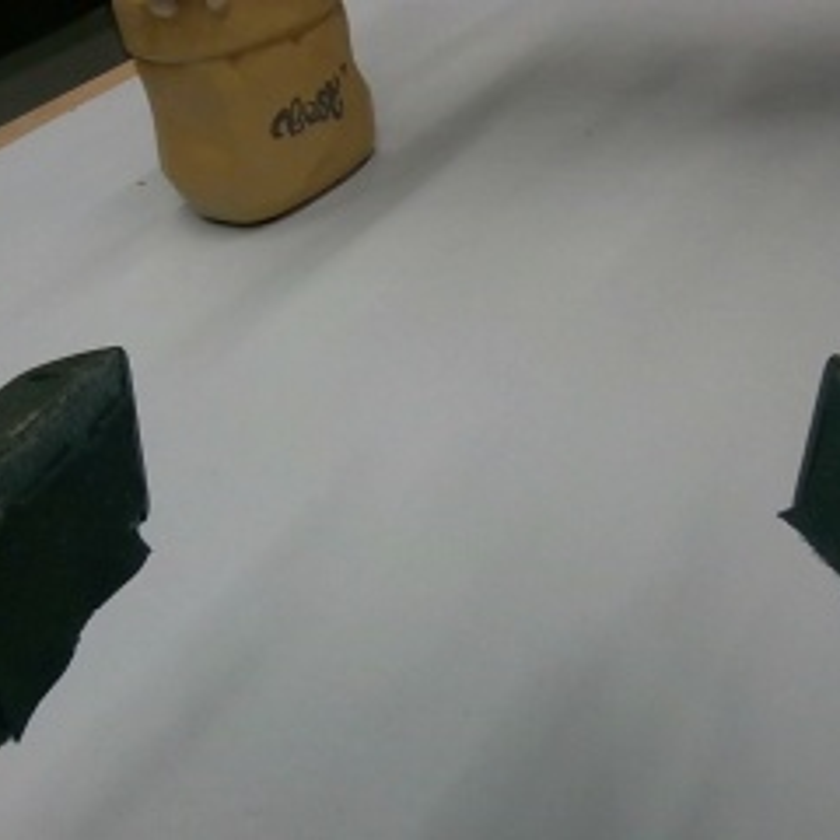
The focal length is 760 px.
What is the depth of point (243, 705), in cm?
14.8
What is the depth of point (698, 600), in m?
0.147
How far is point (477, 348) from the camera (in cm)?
21.3
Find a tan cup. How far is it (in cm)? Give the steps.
Pixel: (253, 82)
Endpoints: (156, 121), (353, 60)
Size in pixels = √((353 - 156)² + (121 - 60)²) = 206 px
Physical size ≈ 7.4 cm
Distance from the camera = focal length · physical size / size in pixels = 760 · 7.4 / 206 = 27.3 cm
